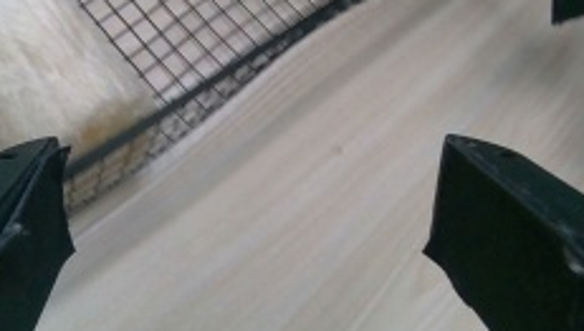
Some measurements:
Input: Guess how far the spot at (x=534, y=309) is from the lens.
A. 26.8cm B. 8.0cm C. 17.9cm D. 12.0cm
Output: B
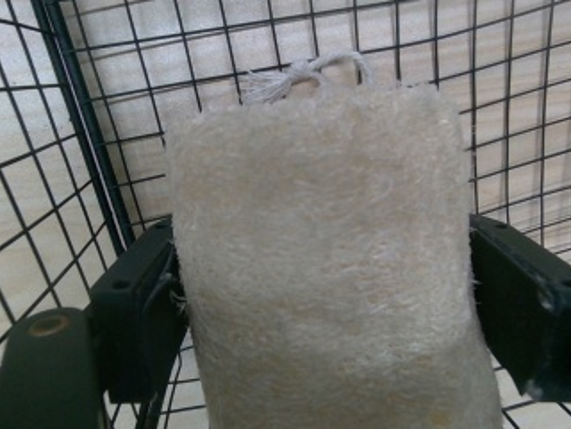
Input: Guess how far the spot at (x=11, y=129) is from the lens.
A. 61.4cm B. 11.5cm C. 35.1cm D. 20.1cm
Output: B
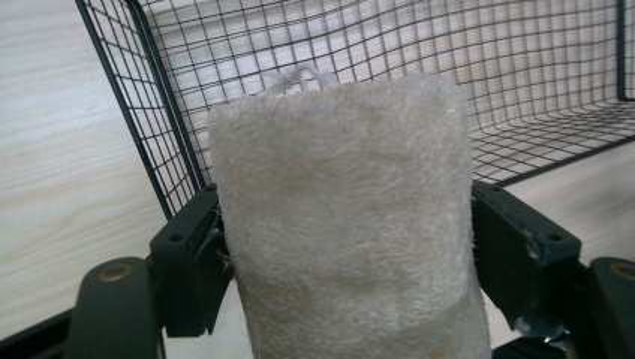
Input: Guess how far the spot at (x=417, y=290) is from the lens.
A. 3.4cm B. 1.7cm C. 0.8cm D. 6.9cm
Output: D
